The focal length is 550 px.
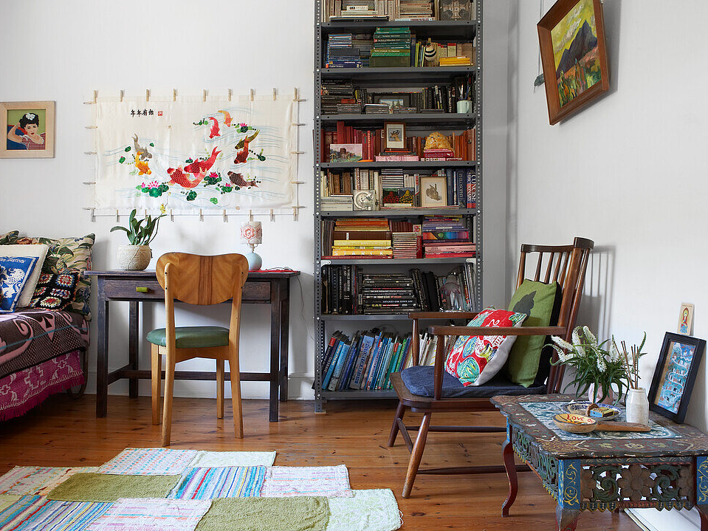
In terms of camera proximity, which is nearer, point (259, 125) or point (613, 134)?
point (613, 134)

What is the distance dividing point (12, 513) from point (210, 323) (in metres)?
1.72

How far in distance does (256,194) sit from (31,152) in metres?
1.51

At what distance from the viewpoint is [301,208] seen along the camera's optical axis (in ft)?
11.5

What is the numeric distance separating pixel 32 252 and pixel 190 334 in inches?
51.8

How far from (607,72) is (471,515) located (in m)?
1.69

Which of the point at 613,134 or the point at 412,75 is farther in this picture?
the point at 412,75

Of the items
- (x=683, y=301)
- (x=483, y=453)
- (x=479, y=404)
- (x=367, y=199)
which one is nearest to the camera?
(x=683, y=301)

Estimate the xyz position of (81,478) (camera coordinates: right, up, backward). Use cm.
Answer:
(-107, -84, -214)

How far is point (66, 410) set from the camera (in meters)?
3.15

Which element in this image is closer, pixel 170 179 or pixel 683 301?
pixel 683 301

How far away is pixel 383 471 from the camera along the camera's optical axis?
2288mm

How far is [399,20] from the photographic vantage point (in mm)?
3171

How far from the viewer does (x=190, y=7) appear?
3.49 m

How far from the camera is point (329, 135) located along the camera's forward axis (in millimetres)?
3342

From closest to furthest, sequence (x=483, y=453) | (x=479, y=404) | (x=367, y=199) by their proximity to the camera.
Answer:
(x=479, y=404) → (x=483, y=453) → (x=367, y=199)

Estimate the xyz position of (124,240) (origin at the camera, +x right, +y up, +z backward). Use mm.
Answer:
(-1496, 164, -3549)

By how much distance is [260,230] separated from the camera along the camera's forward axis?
3.28m

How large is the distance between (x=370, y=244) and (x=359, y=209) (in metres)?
0.21

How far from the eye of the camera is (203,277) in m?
2.65

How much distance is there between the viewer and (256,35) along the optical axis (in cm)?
348

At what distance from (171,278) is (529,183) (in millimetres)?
1972

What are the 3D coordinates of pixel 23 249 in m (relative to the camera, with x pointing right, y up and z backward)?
(-1.99, 0.09, -3.26)
